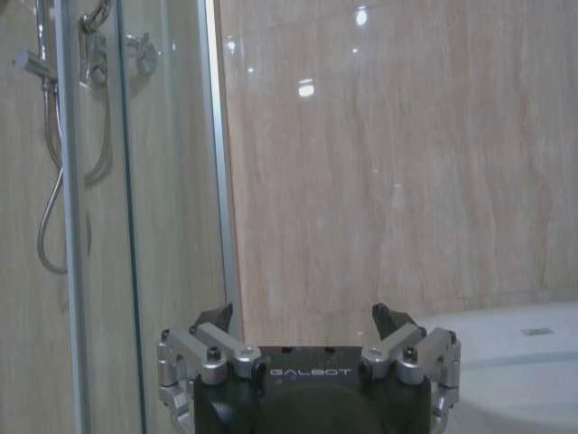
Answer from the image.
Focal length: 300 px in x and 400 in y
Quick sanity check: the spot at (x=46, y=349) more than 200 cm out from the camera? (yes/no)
no

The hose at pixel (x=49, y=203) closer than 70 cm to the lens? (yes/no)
no

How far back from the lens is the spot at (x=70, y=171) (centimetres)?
37.3 cm

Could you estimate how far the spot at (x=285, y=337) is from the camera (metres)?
0.800 m

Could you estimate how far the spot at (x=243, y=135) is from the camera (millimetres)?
849 mm

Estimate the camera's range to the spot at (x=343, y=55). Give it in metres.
0.828 m

